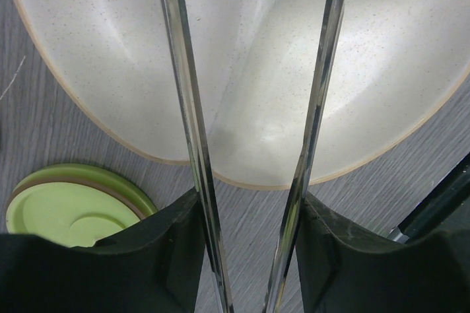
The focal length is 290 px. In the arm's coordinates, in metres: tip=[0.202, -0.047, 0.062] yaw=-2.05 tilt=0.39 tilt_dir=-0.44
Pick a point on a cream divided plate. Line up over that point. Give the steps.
Cream divided plate: pixel (266, 82)
Going straight down, the gripper lands at: (250, 172)
Gap right in the image ≈ 0.008 m
Gap up in the image ≈ 0.052 m
Image right, in the arm's axes = (cos(yaw), sin(yaw)) = (cos(-2.05), sin(-2.05)) = (-0.461, -0.887)
Image up, in the arm's axes = (-sin(yaw), cos(yaw)) = (0.887, -0.461)
Move = gap right × image right + gap up × image up = 0.008 × (-0.461, -0.887) + 0.052 × (0.887, -0.461) = (0.042, -0.031) m
New position = tip + move = (0.202, -0.047) + (0.042, -0.031) = (0.244, -0.078) m
Distance to move = √(0.042² + (-0.031)²) = 0.052 m
Lined up before the move (within 0.02 m)? 0.052 ≥ 0.02, so no
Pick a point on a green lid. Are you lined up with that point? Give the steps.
Green lid: pixel (67, 210)
Going straight down, the gripper lands at: (250, 172)
Gap right in the image ≈ -0.137 m
Gap up in the image ≈ -0.047 m
Image right, in the arm's axes = (cos(yaw), sin(yaw)) = (cos(-2.05), sin(-2.05)) = (-0.461, -0.887)
Image up, in the arm's axes = (-sin(yaw), cos(yaw)) = (0.887, -0.461)
Move = gap right × image right + gap up × image up = -0.137 × (-0.461, -0.887) + (-0.047) × (0.887, -0.461) = (0.021, 0.143) m
New position = tip + move = (0.202, -0.047) + (0.021, 0.143) = (0.223, 0.096) m
Distance to move = √(0.021² + 0.143²) = 0.145 m
Lined up (within 0.02 m)? 0.145 ≥ 0.02, so no
